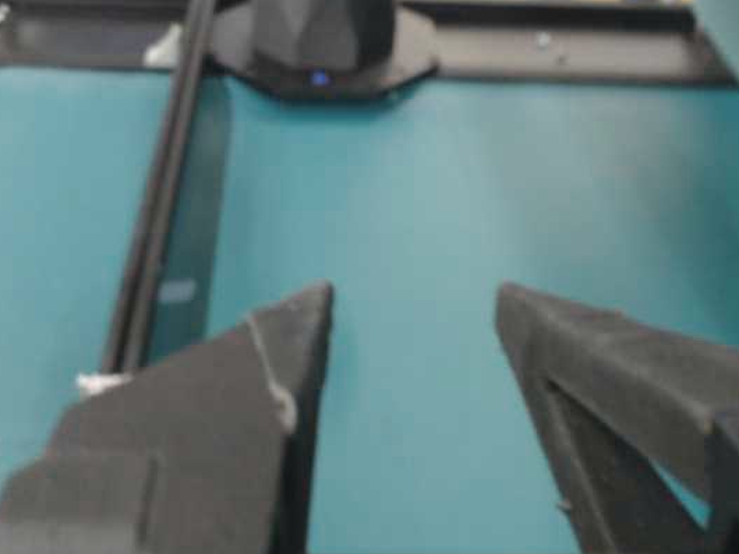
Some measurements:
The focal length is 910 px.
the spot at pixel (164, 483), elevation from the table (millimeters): 305
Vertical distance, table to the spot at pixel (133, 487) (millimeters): 306
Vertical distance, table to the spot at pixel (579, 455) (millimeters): 270
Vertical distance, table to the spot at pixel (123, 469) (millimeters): 306
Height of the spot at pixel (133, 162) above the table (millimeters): 0
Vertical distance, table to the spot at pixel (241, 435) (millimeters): 303
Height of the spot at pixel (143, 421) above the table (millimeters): 302
